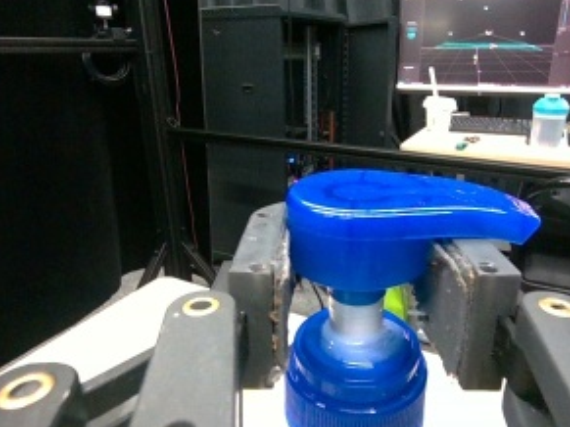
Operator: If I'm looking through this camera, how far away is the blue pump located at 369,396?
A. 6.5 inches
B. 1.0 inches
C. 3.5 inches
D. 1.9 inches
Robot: C
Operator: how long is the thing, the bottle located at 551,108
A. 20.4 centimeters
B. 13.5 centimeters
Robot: B
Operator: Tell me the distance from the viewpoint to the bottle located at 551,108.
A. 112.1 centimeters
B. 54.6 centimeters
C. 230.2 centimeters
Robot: A
